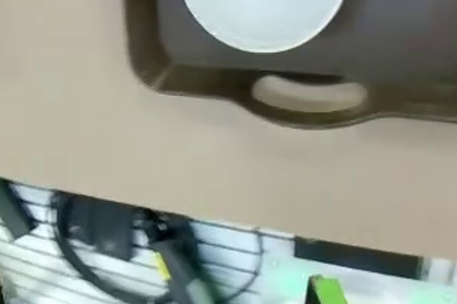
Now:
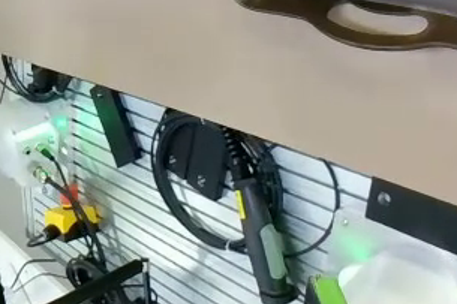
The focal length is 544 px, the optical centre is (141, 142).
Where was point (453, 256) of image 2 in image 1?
[389, 278]
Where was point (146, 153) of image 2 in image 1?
[40, 223]
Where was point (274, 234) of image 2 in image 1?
[202, 286]
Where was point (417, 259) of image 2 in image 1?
[354, 287]
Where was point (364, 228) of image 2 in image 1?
[295, 266]
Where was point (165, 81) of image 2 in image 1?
[67, 170]
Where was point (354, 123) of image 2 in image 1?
[292, 195]
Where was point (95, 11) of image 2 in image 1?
out of view
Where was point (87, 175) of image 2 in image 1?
out of view
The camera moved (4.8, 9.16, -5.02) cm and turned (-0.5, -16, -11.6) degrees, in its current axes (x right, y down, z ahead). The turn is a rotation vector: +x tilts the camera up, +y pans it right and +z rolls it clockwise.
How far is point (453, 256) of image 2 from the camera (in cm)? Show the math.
In image 1: (389, 278)
Lens distortion: too large to triangulate
Depth by eye ≈ 51.1 cm
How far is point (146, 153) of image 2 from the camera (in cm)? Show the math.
In image 1: (40, 223)
Lens distortion: small
Corrected for the turn = (40, 223) rotated by (0.5, 16, 11.6) degrees = (179, 211)
Parallax in y = 211 − 153 = 58 px
Pixels from centre = 211 − 142 = 69 px
Depth = (focal length × move down − pixels from centre × move ahead) / parallax = (544 × 9.16 − 69 × (-5.02)) / 58 = (4983.04 − (-346.38)) / 58 = 5329.42 / 58 = 91.9 cm
